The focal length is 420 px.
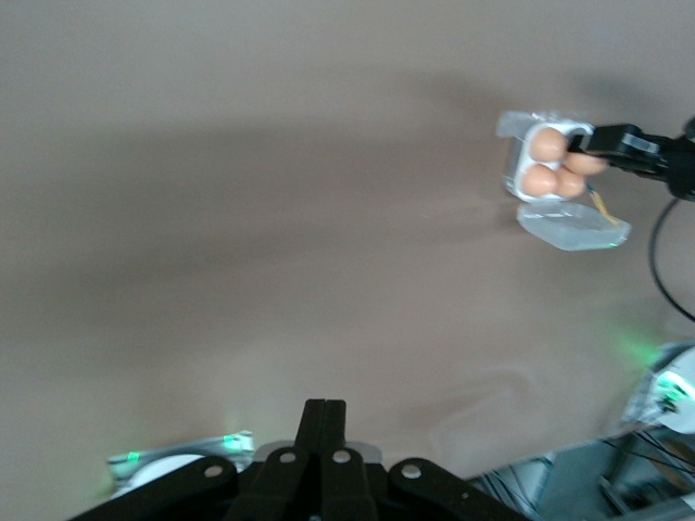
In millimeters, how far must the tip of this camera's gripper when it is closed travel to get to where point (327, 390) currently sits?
517

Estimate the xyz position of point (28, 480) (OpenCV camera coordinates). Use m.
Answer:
(-0.446, 0.298, 0.579)

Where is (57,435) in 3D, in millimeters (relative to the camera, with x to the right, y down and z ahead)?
(-393, 228, 558)

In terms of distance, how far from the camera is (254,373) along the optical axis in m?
0.60

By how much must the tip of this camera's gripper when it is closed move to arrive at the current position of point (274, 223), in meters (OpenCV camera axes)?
(-0.081, -0.113, 0.340)

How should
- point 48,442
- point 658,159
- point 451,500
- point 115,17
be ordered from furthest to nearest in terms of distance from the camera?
point 48,442, point 658,159, point 115,17, point 451,500

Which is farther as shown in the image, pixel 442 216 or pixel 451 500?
pixel 442 216

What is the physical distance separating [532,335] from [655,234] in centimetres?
26.0

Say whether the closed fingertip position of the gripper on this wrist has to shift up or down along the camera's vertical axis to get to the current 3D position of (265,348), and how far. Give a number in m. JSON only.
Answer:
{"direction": "down", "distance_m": 0.055}

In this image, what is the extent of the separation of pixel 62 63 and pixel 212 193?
0.17 m

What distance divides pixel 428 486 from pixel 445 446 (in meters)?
0.81

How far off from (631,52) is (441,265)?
361mm

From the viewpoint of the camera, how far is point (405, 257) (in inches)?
23.00

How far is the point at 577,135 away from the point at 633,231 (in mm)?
280

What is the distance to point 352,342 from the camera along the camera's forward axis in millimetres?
630

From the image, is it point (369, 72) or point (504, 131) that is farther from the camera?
point (504, 131)

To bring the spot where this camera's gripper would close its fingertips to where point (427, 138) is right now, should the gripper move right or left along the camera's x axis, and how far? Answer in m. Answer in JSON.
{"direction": "right", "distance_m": 0.103}

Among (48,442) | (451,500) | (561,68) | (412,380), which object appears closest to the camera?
(451,500)

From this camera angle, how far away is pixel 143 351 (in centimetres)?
53.6

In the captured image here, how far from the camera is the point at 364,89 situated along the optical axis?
0.46m

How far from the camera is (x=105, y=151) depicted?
0.42 m

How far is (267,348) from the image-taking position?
590 millimetres

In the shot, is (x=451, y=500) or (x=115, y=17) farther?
(x=115, y=17)

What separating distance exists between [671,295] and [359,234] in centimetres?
67.1

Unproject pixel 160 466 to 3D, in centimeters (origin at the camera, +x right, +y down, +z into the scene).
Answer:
(-28.1, 29.6, 61.5)

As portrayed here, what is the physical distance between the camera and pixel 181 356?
55.6cm

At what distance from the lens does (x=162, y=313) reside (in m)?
0.52
